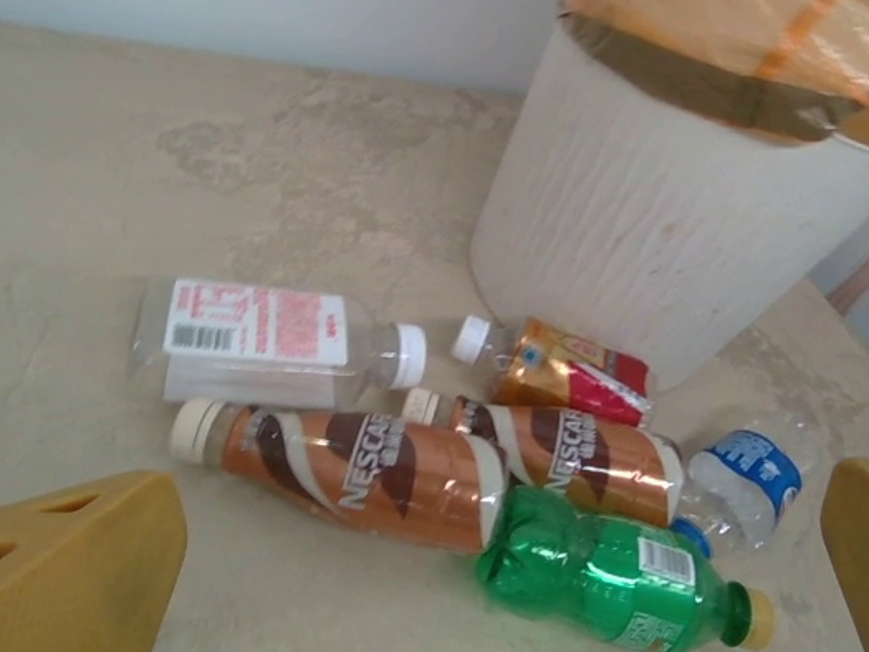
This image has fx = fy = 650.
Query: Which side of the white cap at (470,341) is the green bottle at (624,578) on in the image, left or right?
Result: right
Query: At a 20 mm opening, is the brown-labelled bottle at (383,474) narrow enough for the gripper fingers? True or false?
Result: false
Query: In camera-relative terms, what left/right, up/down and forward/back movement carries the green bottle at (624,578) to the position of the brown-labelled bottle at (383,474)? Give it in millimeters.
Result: 116 mm to the left, then 54 mm up, then 8 mm back
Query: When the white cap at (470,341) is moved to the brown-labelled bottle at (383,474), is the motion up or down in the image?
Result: down
